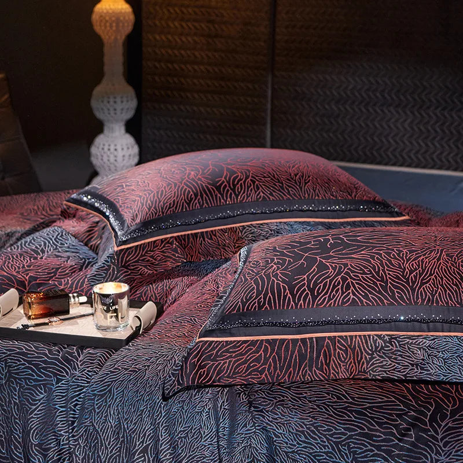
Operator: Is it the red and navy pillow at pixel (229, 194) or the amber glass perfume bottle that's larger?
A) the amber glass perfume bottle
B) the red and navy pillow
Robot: B
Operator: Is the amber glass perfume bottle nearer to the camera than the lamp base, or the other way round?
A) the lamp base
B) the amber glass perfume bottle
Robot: B
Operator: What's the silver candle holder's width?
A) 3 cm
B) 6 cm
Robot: B
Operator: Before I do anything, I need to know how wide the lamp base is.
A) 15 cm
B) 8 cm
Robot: A
